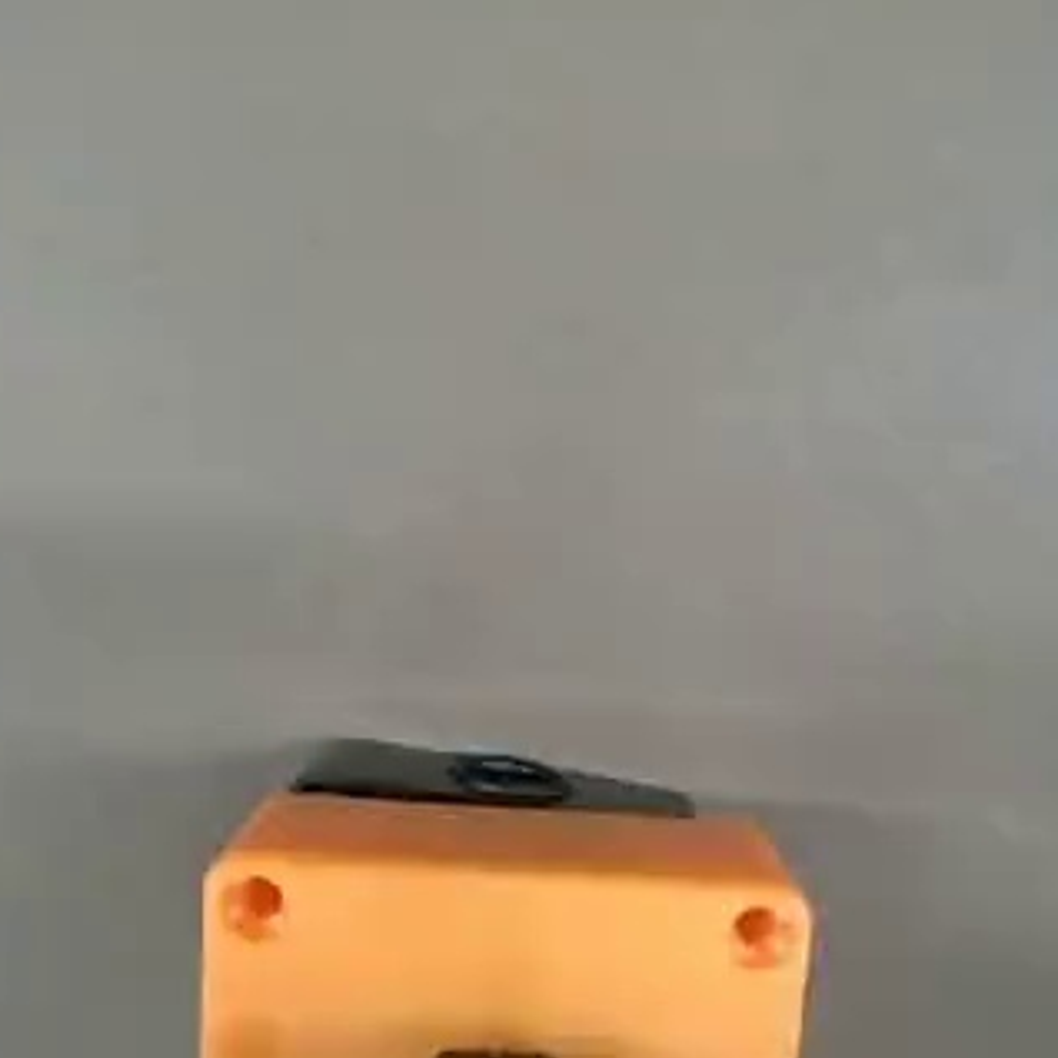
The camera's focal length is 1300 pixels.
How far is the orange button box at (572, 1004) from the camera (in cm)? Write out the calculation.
True span ≈ 7.6 cm
Edges: (204, 998), (806, 1008)
Span in pixels = √((806 - 204)² + (1008 - 998)²) = 602 px
Depth = focal length × true span / span in pixels = 1300 × 7.6 / 602 = 16.4 cm
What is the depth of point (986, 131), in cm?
22.3
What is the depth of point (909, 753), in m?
0.240
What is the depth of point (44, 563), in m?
0.233
